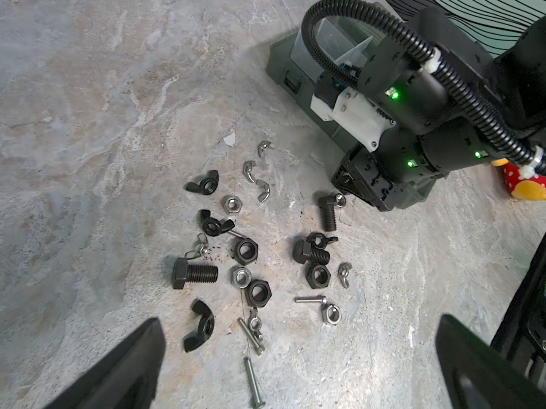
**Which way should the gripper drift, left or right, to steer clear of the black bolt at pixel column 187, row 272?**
right

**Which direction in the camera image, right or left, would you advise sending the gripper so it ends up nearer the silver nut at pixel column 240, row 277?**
left

